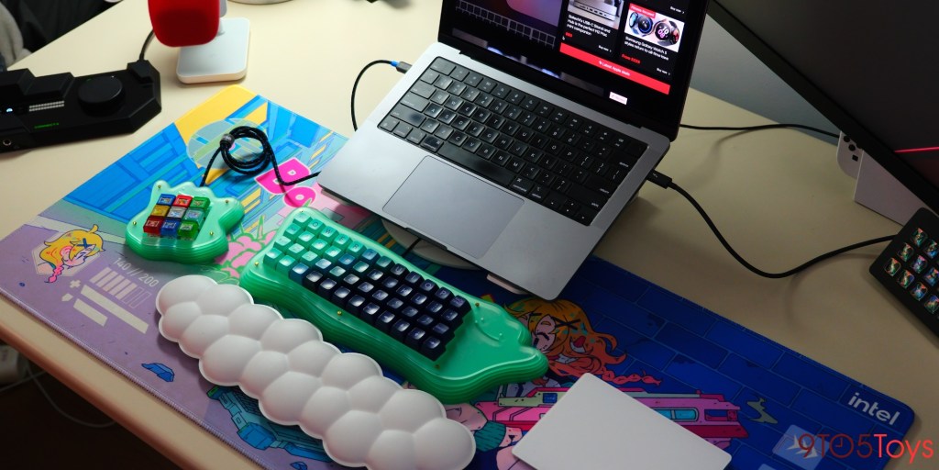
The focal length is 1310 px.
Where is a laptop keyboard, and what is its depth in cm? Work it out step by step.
Pixel: (514, 140)
Edge pixels: (402, 96), (622, 182)
Size in pixels = sqrt((622 - 402)^2 + (182 - 96)^2) = 236 px
Actual size ≈ 26.3 cm
Distance = focal length * actual size / size in pixels = 1310 * 26.3 / 236 = 146.0 cm
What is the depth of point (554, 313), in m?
1.38
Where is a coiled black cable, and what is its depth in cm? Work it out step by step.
Pixel: (250, 161)
Edge pixels: (216, 149), (318, 173)
Size in pixels = sqrt((318 - 216)^2 + (173 - 149)^2) = 105 px
Actual size ≈ 12.1 cm
Distance = focal length * actual size / size in pixels = 1310 * 12.1 / 105 = 151.0 cm
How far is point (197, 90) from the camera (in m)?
1.61
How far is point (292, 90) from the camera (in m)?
1.61
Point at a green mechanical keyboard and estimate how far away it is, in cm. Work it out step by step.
Pixel: (390, 309)
Edge pixels: (266, 247), (536, 377)
Size in pixels = sqrt((536 - 266)^2 + (377 - 247)^2) = 300 px
Actual size ≈ 30.8 cm
Distance = focal length * actual size / size in pixels = 1310 * 30.8 / 300 = 134.5 cm
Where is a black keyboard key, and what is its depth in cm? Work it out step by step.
Pixel: (476, 163)
Edge pixels: (440, 147), (511, 181)
Size in pixels = sqrt((511 - 440)^2 + (181 - 147)^2) = 79 px
Actual size ≈ 8.7 cm
Distance = focal length * actual size / size in pixels = 1310 * 8.7 / 79 = 144.3 cm
